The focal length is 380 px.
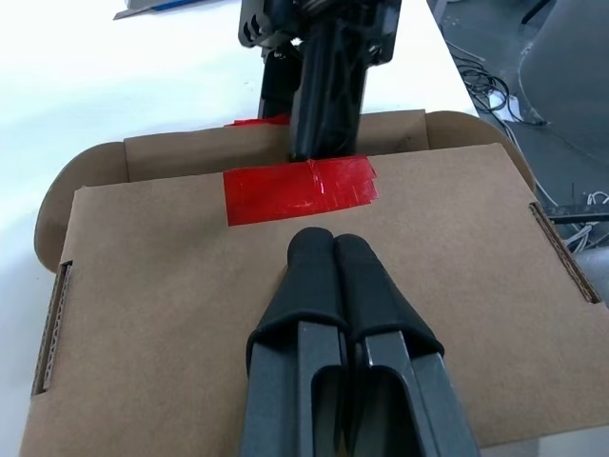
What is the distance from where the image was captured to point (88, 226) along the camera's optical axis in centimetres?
11.7

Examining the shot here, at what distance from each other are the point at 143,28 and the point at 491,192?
0.29 meters

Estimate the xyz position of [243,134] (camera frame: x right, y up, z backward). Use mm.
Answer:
(-28, 43, -168)

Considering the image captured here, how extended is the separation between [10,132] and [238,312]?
8.80 inches

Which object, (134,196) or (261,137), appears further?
(261,137)

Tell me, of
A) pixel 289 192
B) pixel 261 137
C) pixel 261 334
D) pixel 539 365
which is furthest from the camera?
pixel 261 137

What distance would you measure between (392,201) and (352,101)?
0.05m

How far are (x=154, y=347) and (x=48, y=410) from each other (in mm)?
25

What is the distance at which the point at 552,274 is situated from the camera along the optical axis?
108 mm

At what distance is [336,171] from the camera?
13.0 cm

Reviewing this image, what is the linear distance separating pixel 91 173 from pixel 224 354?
0.11m

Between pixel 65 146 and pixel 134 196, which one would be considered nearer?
pixel 134 196

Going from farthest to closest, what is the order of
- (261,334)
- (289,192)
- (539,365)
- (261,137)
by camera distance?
(261,137)
(289,192)
(539,365)
(261,334)

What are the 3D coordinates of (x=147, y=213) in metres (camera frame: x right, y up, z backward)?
(-0.050, 0.005, -0.119)

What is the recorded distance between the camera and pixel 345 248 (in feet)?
0.30

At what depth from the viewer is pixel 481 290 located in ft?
0.34

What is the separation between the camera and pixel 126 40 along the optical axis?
0.28 m

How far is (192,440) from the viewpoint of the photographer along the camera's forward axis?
79mm

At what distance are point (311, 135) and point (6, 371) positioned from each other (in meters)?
0.16

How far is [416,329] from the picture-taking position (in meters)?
0.06

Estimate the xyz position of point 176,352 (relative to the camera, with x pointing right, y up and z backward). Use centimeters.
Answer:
(-3.1, -3.0, -9.1)

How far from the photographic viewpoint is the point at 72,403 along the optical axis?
83 millimetres

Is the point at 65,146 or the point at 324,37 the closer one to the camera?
the point at 324,37
